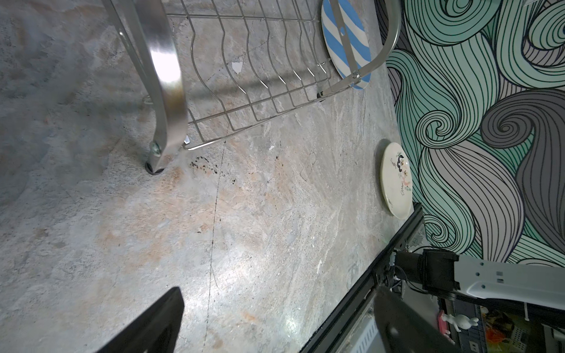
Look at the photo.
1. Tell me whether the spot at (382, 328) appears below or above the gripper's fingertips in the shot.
below
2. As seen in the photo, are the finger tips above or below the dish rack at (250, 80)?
below
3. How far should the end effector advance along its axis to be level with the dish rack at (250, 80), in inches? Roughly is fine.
10
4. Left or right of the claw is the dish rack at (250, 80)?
left
